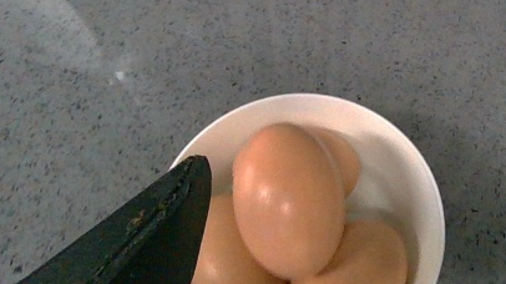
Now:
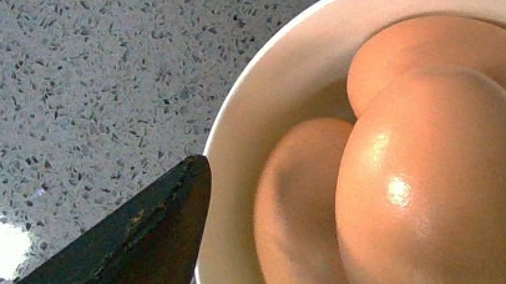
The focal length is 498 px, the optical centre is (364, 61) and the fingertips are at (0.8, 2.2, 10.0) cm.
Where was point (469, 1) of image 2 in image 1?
[298, 115]
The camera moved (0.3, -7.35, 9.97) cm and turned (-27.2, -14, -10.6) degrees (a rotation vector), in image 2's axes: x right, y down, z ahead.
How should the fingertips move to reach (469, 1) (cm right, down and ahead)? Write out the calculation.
In image 1: (298, 115)
Lens distortion: small
With the camera's turn undone = (298, 115) rotated by (27.2, 14, 10.6) degrees = (436, -132)
Parallax in y = -132 - 1 = -133 px
Pixels from centre = -132 - 61 = -193 px
Depth = (focal length * move down - pixels from centre * move ahead) / parallax = (498 * (-7.35) - (-193) * 9.97) / (-133) = (-3660.3 - (-1924.21)) / (-133) = -1736.09 / (-133) = 13.1 cm
Right of the camera = (x - centre x) * depth / focal length = (469 - 364) * 13.1 / 498 = 2.8 cm
Down from the camera = (y - centre y) * depth / focal length = (1 - 61) * 13.1 / 498 = -1.6 cm
From the fingertips = (right, down, depth) - fingertips = (2.8, -1.6, 13.1) - (0.8, 2.2, 10.0) = (2.0, -3.8, 3.1) cm
If I closed now, would that point be between the fingertips? no
